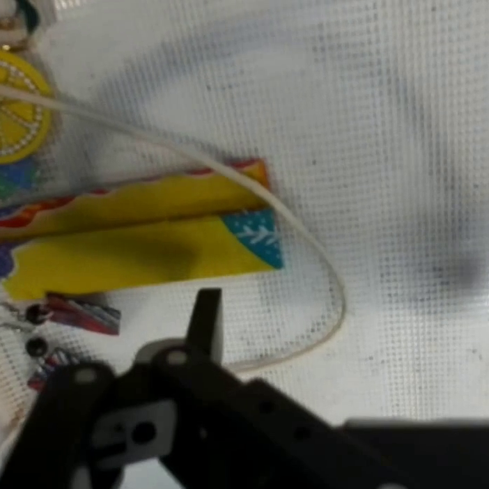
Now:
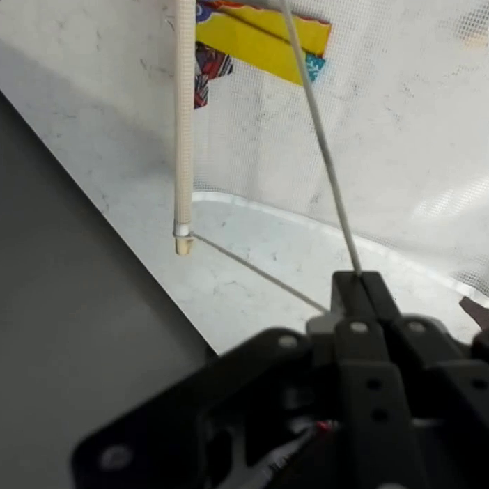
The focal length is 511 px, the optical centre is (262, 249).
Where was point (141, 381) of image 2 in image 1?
out of view
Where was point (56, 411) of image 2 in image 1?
out of view
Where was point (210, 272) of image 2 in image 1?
out of view
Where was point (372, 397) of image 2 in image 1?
on the gripper
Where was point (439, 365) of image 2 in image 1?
on the gripper
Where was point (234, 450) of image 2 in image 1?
on the gripper
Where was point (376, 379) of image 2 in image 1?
on the gripper
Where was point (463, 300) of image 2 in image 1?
out of view
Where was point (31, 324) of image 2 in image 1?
out of view
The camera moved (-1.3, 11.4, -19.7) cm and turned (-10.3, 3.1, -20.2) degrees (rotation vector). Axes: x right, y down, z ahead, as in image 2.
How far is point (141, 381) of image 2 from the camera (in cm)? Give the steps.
Same point in image 1: out of view, so can't triangulate
Estimated depth: about 50.8 cm
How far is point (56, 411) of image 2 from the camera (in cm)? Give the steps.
Same point in image 1: out of view, so can't triangulate
Estimated depth: about 41.7 cm
